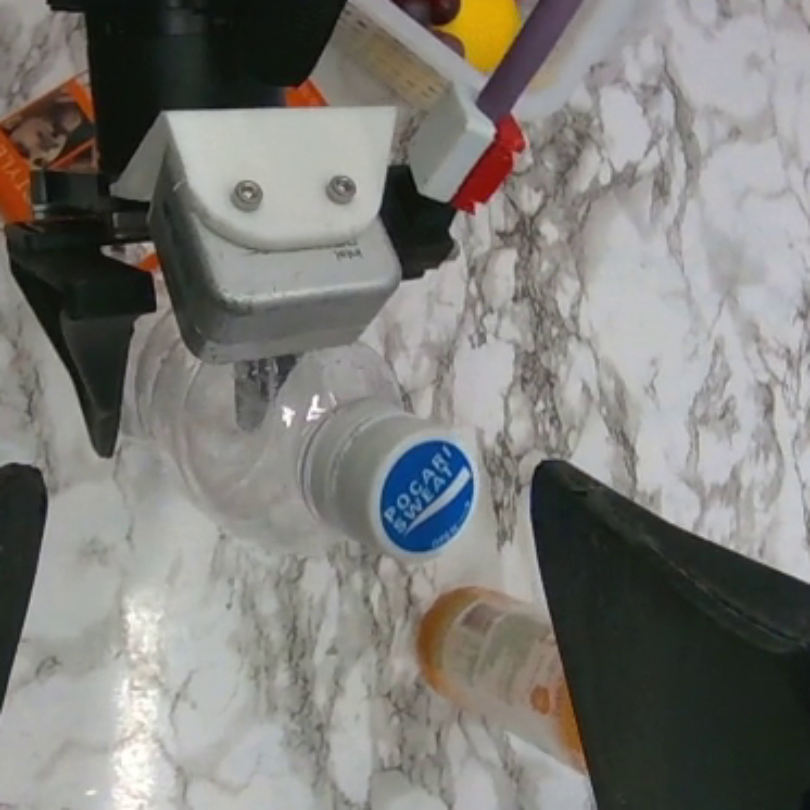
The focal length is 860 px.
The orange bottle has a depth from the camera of 16 in.
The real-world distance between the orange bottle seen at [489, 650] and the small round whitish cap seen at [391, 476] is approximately 11 in.
